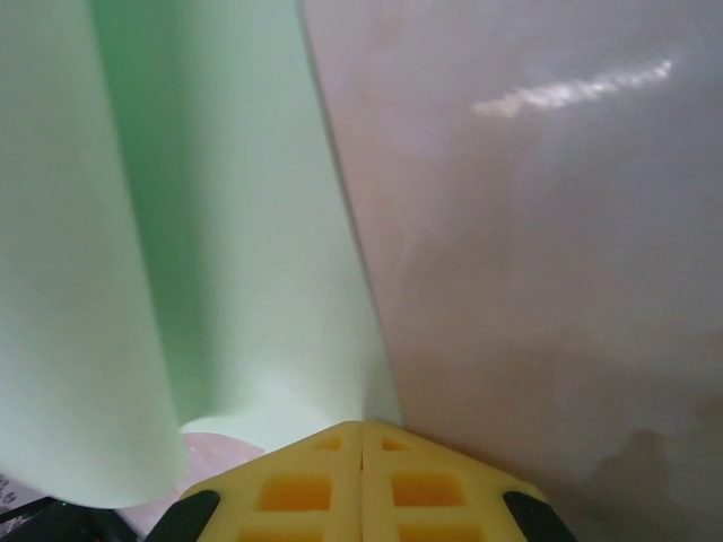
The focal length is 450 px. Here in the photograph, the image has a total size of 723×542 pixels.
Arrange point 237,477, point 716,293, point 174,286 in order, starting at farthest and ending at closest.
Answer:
point 174,286 > point 237,477 > point 716,293

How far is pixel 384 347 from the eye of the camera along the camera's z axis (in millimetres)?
79

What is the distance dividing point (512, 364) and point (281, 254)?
4.8 cm

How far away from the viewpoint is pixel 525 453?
6.8 centimetres

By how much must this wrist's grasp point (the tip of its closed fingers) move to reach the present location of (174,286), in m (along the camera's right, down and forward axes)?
(-0.051, -0.032, 0.027)

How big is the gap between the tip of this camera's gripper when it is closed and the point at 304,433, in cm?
2.1

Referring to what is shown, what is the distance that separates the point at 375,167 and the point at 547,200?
25mm

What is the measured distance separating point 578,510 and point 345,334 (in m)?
0.047

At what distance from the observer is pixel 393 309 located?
0.245 feet

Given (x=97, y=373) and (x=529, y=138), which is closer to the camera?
(x=529, y=138)

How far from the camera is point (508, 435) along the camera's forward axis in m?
0.069

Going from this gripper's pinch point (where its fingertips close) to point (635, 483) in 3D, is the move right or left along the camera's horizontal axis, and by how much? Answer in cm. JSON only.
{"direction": "right", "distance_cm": 3.6}

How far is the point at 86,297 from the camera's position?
98mm

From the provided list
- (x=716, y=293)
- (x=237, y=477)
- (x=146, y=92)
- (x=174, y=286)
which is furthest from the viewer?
(x=174, y=286)

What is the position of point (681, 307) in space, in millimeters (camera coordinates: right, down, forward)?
(35, 3, 48)

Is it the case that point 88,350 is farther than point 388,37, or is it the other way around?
point 88,350

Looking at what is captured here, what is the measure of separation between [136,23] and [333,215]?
58 mm

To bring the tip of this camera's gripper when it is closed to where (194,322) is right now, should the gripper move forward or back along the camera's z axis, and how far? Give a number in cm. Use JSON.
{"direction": "forward", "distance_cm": 2.7}

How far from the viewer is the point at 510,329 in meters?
0.062

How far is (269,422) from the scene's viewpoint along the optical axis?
0.117 metres

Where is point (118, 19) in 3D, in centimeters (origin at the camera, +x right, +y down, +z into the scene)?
(-5.0, -5.2, 9.0)

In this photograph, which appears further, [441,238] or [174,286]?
[174,286]

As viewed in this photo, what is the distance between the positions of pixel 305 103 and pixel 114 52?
0.054 metres

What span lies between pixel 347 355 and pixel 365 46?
2.11 inches

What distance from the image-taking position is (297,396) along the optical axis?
104 mm

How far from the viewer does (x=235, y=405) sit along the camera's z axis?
126 mm

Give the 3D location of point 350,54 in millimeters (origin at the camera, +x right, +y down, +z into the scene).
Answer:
(-2, -31, 62)
